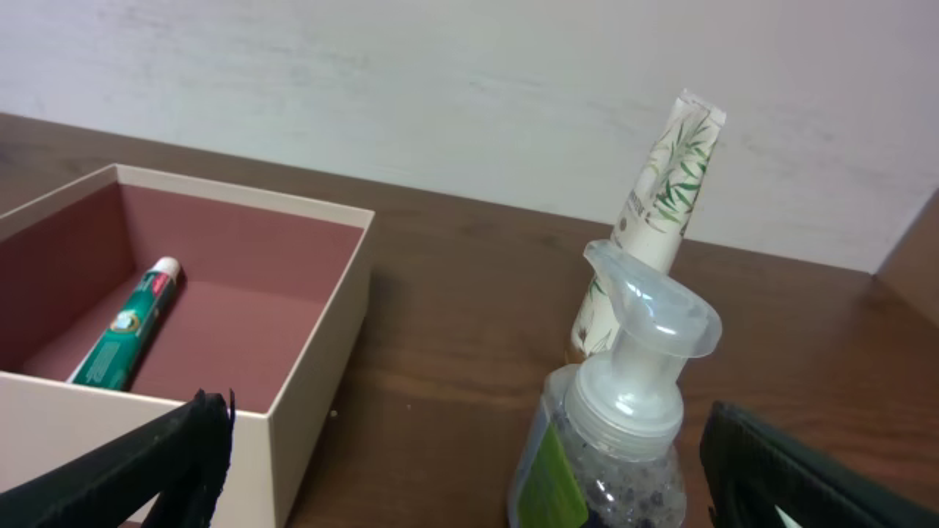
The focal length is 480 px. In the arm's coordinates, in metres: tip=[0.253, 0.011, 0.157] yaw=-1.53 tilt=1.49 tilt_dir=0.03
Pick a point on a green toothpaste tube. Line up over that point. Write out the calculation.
Green toothpaste tube: at (106, 367)
Going straight down, the gripper lands: below the image
Offset right in the image: about -0.196 m
Offset up in the image: about 0.145 m
Image right, in the arm's axes = (cos(yaw), sin(yaw)) = (cos(-1.53), sin(-1.53)) = (0.041, -0.999)
Image up, in the arm's axes = (-sin(yaw), cos(yaw)) = (0.999, 0.041)
Move = offset right * image right + offset up * image up = -0.196 * (0.041, -0.999) + 0.145 * (0.999, 0.041) = (0.137, 0.202) m
Target = tip + move = (0.253, 0.011) + (0.137, 0.202) = (0.390, 0.213) m
Length of the move = sqrt(0.137^2 + 0.202^2) = 0.244 m
Already lined up (within 0.02 m)? 0.244 >= 0.02, so no
